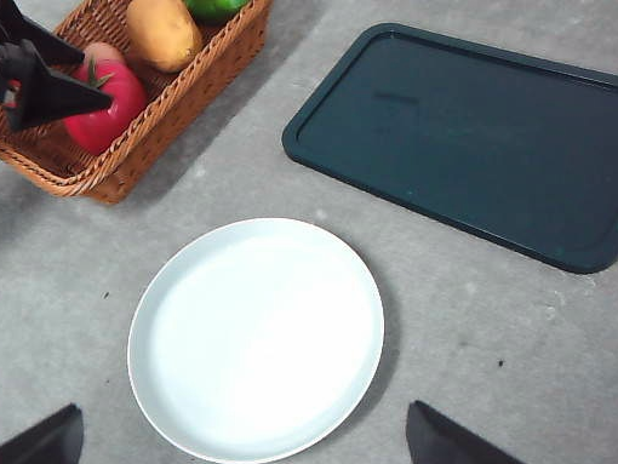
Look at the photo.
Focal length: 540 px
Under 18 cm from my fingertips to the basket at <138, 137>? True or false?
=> False.
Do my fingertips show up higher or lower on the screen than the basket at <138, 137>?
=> Lower.
